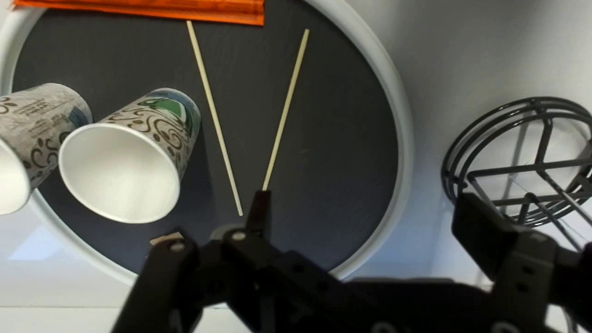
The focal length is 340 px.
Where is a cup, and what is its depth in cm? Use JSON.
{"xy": [124, 154], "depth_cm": 26.6}
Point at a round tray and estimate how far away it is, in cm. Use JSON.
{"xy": [58, 225], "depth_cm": 43.3}
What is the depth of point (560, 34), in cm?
30.5
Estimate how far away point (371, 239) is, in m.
0.421
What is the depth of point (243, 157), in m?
0.376
